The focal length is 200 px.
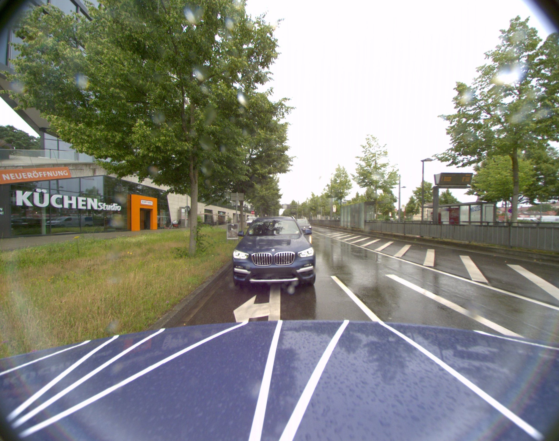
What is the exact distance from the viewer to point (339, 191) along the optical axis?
27.4m

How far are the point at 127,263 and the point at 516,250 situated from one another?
1265 centimetres

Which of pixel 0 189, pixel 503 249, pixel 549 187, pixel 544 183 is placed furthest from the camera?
pixel 544 183

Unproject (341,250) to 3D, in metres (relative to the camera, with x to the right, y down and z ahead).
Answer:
(3.14, 1.44, 10.15)

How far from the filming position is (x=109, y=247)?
9.05 metres

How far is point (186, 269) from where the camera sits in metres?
5.61

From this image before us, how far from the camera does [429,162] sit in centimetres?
1118

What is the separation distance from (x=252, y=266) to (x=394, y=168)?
656 inches

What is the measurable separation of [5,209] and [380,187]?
83.5ft

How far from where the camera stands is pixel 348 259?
8.04 metres

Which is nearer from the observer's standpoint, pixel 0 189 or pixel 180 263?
pixel 180 263

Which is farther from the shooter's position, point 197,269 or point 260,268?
point 197,269

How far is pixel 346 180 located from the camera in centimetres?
2549

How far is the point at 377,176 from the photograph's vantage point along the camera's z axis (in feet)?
52.3

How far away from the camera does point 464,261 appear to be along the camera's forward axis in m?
7.18

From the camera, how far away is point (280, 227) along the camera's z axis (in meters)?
5.74

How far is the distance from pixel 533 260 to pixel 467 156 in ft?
15.9

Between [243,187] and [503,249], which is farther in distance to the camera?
[243,187]

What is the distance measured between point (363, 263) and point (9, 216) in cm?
2025

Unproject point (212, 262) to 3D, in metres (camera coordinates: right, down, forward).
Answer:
(-2.32, 1.36, 6.72)

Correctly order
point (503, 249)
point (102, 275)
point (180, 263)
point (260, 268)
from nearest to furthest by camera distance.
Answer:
1. point (260, 268)
2. point (102, 275)
3. point (180, 263)
4. point (503, 249)

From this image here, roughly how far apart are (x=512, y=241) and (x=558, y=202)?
29175 mm

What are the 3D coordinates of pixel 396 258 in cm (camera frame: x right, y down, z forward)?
(471, 146, 798)
